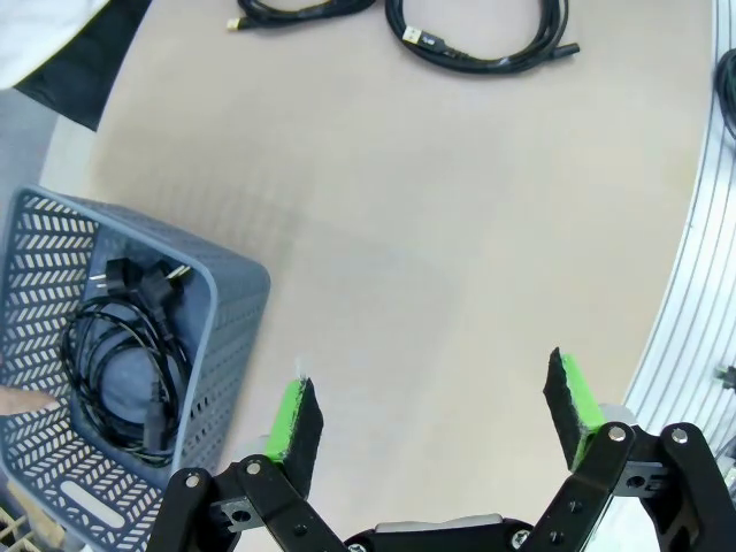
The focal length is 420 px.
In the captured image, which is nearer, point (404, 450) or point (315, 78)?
point (315, 78)

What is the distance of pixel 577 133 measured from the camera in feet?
1.043

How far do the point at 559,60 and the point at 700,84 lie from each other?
17.2 centimetres

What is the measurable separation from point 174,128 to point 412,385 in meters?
0.328

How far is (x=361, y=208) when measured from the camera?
0.343 metres

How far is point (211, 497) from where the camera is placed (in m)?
0.090

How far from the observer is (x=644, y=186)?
316 mm

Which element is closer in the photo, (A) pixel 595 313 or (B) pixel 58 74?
(A) pixel 595 313

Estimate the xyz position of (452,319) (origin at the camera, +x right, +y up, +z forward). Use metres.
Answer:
(0.069, -0.030, 0.344)

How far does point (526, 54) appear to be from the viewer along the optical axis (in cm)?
30.3

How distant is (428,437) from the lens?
0.356 m

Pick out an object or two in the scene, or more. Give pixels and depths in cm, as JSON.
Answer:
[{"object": "ribbed metal rail", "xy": [689, 288], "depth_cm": 44.7}]

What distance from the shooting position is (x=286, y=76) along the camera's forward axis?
0.338 metres

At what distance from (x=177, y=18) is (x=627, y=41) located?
456 mm

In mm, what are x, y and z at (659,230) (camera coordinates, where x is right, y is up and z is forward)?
(267, 48, 318)

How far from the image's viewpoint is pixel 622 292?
1.073 ft

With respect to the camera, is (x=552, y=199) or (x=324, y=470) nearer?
(x=552, y=199)

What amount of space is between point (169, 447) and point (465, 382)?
0.274m
